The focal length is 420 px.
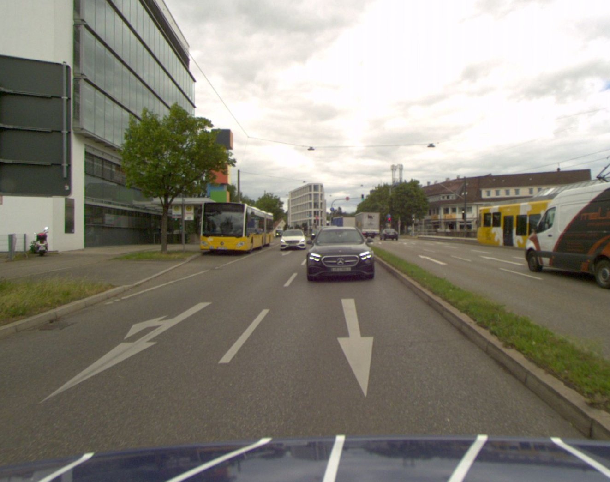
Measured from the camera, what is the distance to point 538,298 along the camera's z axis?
8897mm

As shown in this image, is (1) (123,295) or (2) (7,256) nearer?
(1) (123,295)

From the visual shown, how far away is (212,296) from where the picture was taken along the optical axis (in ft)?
35.0

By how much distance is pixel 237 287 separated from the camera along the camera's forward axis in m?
12.0

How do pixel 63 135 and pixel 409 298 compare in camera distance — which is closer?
pixel 409 298

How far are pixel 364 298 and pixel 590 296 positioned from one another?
17.2 feet

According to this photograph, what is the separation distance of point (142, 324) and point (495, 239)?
99.4ft

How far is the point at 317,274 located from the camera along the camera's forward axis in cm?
1125

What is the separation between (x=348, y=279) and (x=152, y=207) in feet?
108

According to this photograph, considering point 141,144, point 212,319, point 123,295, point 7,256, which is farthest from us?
point 7,256

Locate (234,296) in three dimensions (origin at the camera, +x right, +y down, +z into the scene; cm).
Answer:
(-165, 134, 1052)

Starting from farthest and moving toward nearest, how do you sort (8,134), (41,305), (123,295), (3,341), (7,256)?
(7,256) → (123,295) → (8,134) → (41,305) → (3,341)

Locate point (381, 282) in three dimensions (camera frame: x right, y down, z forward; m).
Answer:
(2.20, 1.16, 11.64)

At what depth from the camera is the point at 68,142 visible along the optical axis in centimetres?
989

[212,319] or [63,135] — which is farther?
[63,135]

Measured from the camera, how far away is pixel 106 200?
29921 mm

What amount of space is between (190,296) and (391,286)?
16.7ft

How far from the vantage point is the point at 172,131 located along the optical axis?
22054 mm

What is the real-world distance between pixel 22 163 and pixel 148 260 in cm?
1088

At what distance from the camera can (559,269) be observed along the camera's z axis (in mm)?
11536

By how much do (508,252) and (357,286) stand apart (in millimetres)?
16917

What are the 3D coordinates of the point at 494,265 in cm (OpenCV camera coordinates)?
(759, 97, 1604)

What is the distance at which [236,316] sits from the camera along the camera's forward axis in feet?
26.9
